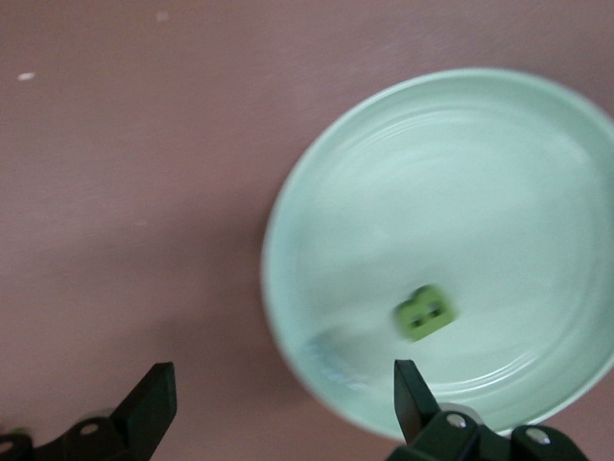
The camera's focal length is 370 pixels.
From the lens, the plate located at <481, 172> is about 20.1 centimeters away.
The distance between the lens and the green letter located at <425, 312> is 21.0 centimeters.
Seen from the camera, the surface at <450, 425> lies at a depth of 10.1 centimeters.
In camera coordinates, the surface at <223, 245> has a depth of 21.5 centimeters.
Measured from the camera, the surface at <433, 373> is 22.2 centimeters away.
